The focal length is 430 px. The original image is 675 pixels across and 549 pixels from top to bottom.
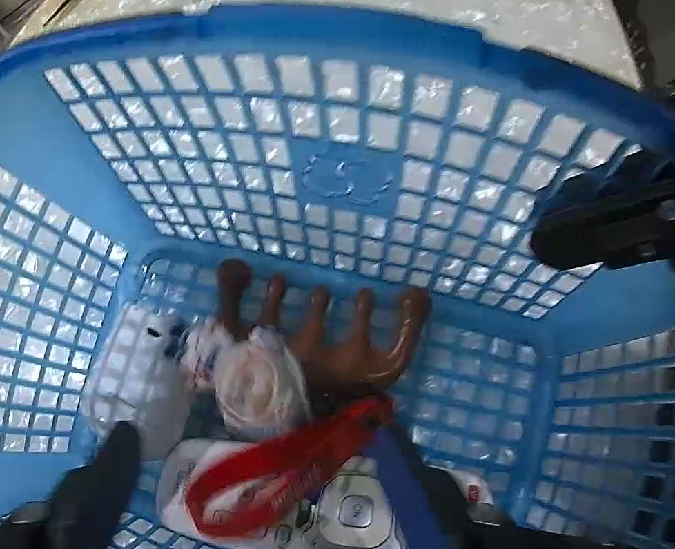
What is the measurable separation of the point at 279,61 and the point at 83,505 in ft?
0.35

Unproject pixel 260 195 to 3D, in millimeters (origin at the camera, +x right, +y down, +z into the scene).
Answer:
(-27, -29, 151)

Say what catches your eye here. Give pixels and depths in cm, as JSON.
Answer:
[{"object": "crumpled white packet", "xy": [253, 376], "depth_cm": 14.3}, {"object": "white remote", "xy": [354, 516], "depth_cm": 13.4}, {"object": "red lanyard", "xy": [274, 475], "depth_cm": 12.9}, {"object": "white box", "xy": [135, 372], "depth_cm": 15.0}, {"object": "brown wooden massager", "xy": [351, 363], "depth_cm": 16.5}]

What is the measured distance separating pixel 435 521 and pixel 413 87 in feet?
0.30

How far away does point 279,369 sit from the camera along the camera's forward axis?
0.474ft

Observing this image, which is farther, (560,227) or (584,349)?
(584,349)

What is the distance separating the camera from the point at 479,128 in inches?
3.75

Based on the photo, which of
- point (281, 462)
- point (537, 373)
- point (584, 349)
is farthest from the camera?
point (537, 373)

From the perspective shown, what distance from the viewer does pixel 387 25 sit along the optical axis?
7.6cm

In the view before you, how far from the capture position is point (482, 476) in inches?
6.62

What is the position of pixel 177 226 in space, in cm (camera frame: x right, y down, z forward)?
(-7.4, -2.4, 18.9)

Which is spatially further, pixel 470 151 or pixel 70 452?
pixel 70 452

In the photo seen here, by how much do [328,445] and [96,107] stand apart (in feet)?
0.45

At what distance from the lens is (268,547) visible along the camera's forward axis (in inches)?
5.14

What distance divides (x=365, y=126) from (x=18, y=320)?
0.498 ft

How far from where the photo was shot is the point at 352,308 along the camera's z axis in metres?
0.19

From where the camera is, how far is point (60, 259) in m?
0.16

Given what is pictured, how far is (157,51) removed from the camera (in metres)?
0.09
